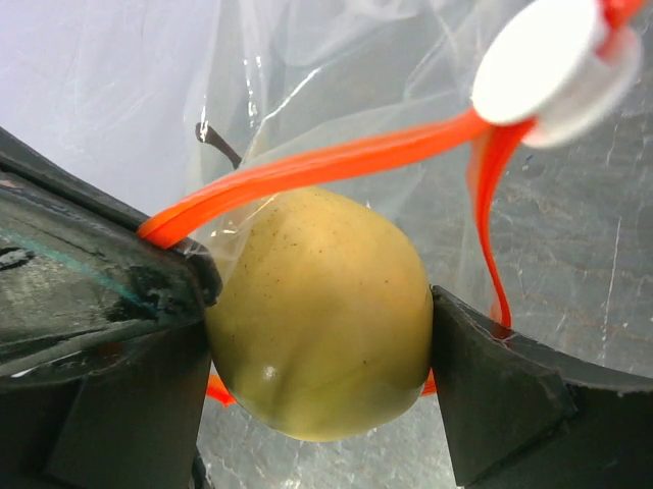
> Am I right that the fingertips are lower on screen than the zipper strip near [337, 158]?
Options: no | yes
yes
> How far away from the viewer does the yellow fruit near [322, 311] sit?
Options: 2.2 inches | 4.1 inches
4.1 inches
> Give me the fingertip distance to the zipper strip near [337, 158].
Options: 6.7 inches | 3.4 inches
3.4 inches
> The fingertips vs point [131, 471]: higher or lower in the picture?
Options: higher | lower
higher
